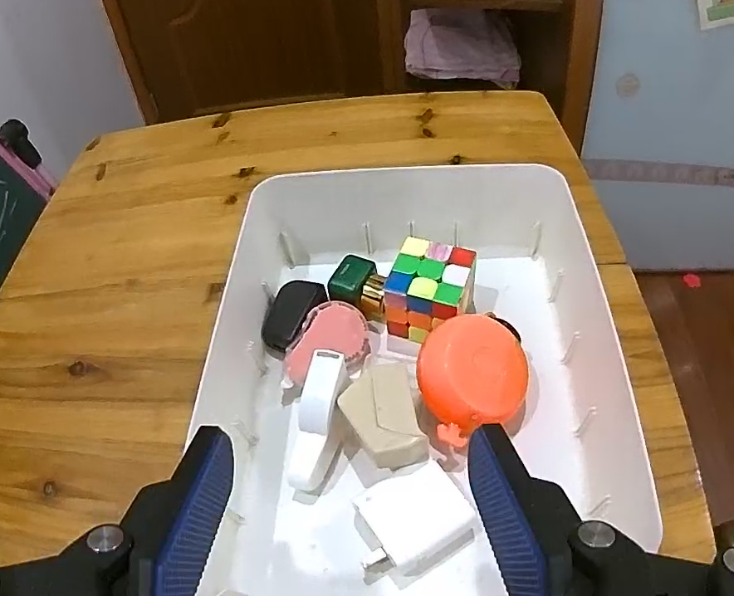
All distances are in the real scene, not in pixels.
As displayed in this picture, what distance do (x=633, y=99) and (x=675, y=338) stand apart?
1.970 feet

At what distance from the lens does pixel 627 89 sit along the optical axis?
862mm

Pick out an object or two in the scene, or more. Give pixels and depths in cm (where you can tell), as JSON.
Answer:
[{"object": "beige angular block", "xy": [387, 415], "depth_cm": 29.3}, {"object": "small green box", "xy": [354, 278], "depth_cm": 38.3}, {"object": "multicoloured puzzle cube", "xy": [430, 288], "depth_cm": 34.9}, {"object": "white bin", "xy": [611, 315]}, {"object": "black oval case", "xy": [293, 315], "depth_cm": 38.5}, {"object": "white plug adapter", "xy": [413, 527], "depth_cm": 27.0}]

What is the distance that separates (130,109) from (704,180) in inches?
67.44

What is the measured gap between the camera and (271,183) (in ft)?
1.305

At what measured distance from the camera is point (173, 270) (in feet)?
1.540

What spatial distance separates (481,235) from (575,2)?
606mm

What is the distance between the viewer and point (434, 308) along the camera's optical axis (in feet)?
1.141

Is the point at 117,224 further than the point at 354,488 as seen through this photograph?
Yes

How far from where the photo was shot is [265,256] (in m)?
0.401

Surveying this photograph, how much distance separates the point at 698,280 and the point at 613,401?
48.70 inches

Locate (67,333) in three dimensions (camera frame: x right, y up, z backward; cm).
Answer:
(-28.6, -3.3, -43.1)

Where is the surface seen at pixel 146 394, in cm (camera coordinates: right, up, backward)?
(-17.7, -7.8, -38.2)

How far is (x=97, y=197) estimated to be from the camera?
570 millimetres

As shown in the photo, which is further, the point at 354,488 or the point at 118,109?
the point at 118,109

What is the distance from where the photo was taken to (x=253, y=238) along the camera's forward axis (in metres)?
0.378

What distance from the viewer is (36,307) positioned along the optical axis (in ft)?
1.503

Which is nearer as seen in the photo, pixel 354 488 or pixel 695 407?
pixel 354 488
